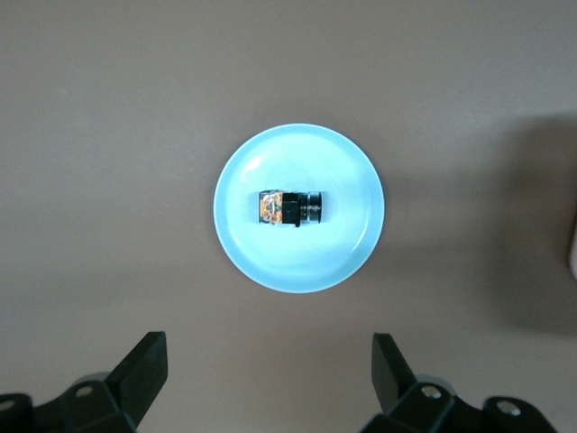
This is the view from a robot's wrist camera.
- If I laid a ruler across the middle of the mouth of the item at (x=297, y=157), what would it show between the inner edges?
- about 175mm
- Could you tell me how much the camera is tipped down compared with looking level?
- about 82 deg
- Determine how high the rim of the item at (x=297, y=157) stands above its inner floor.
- about 11mm
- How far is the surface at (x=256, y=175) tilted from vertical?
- about 86 deg
